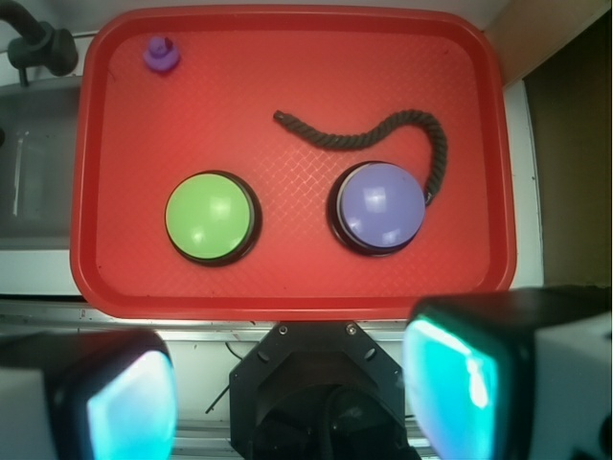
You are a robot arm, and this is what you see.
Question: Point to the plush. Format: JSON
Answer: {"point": null}

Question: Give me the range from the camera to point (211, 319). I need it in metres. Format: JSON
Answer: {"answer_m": 0.278}

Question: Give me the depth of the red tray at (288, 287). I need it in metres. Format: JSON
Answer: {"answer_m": 0.287}

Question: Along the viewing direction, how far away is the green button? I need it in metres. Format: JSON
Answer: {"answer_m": 0.256}

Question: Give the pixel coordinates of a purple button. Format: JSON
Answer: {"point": [380, 206]}

